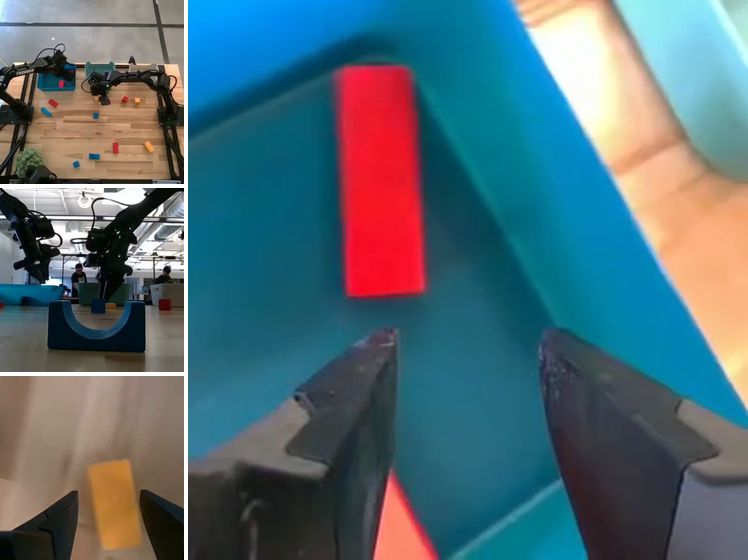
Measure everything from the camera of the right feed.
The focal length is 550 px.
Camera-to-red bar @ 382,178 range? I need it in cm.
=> 17.9 centimeters.
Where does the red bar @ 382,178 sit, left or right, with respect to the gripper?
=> Left.
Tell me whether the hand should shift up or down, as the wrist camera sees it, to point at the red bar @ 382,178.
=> Up.
